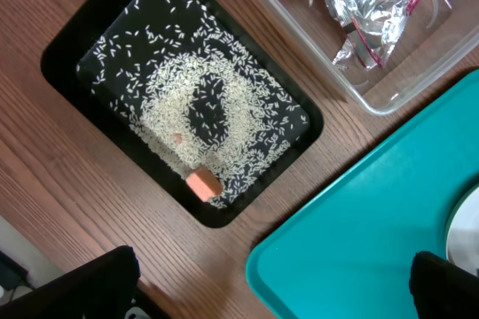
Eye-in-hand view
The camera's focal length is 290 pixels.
Query: sideways offset the orange cube near 204,182 vs gripper
(in cm)
Result: 7.9 centimeters to the left.
Query: distance from fingertips to the black tray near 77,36 in cm?
Result: 34.7 centimeters.
Query: At what distance from the camera does the orange cube near 204,182 appear in cm?
Result: 32.3 centimeters.
